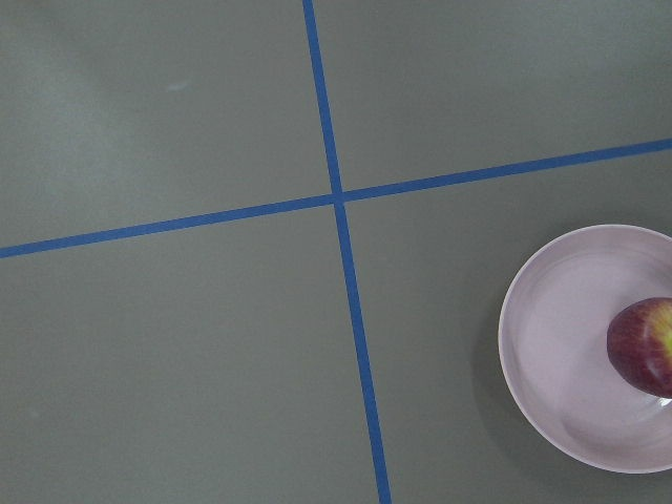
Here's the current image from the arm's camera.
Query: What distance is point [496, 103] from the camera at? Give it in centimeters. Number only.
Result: 46.8
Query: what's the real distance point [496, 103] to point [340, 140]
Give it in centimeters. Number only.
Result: 15.3
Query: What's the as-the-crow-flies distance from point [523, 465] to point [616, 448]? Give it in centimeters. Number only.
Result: 7.6
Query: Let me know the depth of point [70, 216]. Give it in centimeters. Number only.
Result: 48.1
